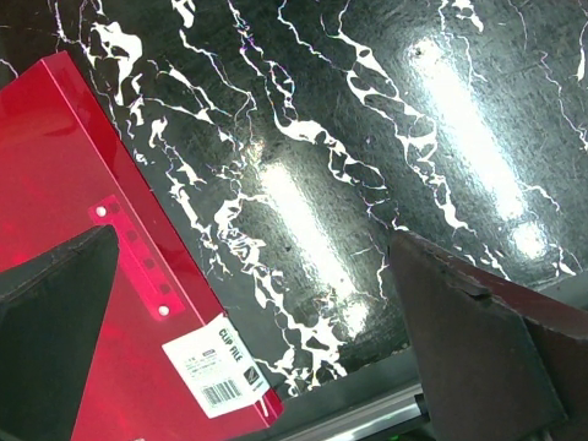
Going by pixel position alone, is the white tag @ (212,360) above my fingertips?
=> No
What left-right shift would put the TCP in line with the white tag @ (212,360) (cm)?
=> Left: 3.3 centimetres
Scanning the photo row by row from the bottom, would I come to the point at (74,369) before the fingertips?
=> Yes
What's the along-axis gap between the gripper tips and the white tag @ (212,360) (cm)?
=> 4.5 centimetres
